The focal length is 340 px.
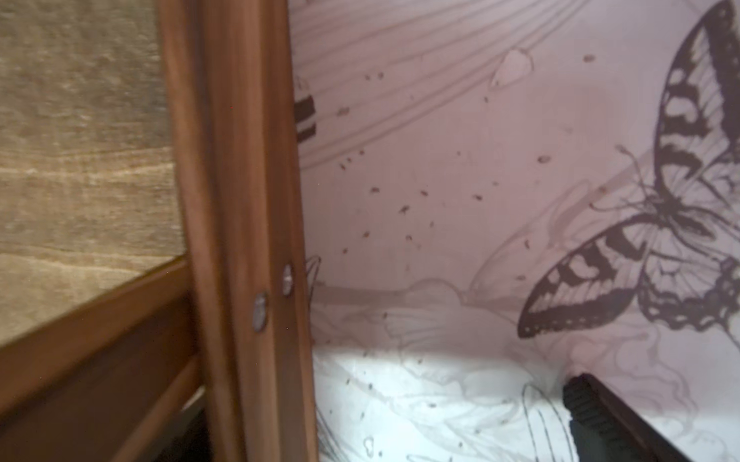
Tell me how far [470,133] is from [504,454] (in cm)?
9.1

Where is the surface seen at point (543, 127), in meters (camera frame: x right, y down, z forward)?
(0.045, -0.025, 0.081)

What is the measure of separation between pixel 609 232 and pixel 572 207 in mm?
12

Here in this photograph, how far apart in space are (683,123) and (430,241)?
0.232 ft

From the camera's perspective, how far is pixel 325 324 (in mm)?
102

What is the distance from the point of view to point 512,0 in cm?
7.5

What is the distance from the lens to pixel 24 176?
0.100 m

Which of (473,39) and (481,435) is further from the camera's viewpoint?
(481,435)

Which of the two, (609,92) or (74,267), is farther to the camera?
(74,267)

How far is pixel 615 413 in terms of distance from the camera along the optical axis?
0.074 metres

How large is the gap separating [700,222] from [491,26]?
74 mm

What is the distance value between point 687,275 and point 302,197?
10.7cm

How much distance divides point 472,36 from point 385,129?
0.030m

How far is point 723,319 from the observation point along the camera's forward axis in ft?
0.283

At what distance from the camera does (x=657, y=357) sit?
91mm

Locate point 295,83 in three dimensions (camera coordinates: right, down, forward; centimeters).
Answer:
(-1.9, -3.5, 8.6)

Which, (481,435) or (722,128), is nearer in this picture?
(722,128)

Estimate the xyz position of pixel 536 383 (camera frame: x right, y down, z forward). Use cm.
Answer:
(5.0, 4.2, 9.8)

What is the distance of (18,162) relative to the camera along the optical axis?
0.099 m

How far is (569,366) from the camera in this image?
0.314 ft

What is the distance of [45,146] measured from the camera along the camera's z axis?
0.097 meters
